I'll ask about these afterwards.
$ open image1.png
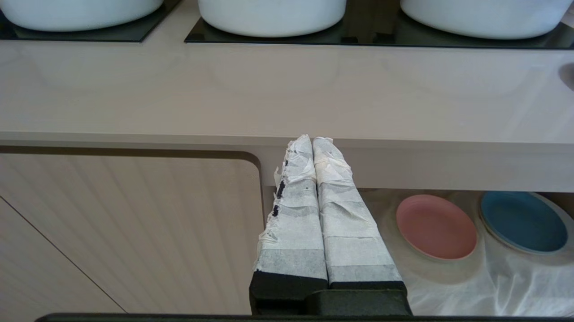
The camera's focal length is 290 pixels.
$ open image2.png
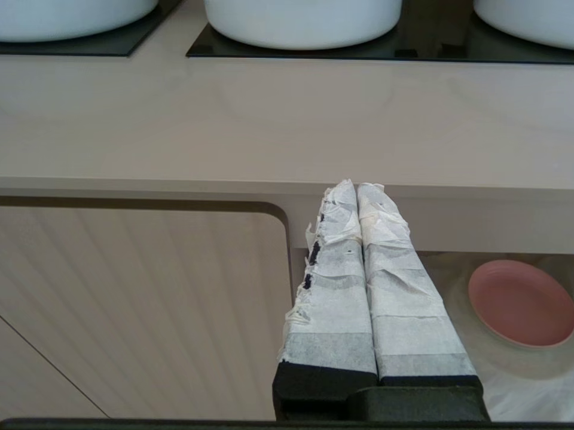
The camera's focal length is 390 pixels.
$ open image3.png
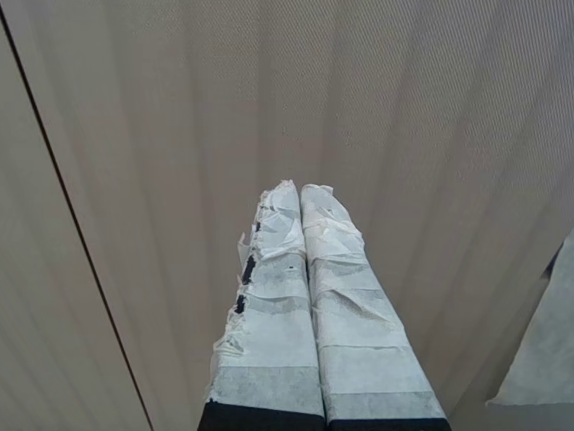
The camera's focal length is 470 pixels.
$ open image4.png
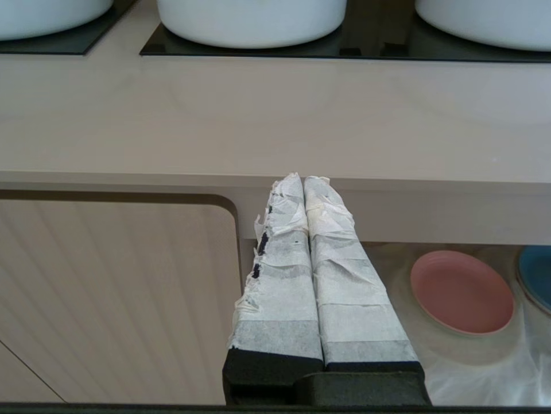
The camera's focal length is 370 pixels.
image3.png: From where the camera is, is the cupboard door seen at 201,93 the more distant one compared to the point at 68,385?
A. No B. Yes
A
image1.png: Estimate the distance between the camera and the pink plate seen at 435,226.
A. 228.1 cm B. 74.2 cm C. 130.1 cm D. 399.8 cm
B
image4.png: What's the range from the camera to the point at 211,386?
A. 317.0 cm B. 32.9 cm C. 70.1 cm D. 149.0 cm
C
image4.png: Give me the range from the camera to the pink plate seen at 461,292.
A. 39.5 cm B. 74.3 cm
B
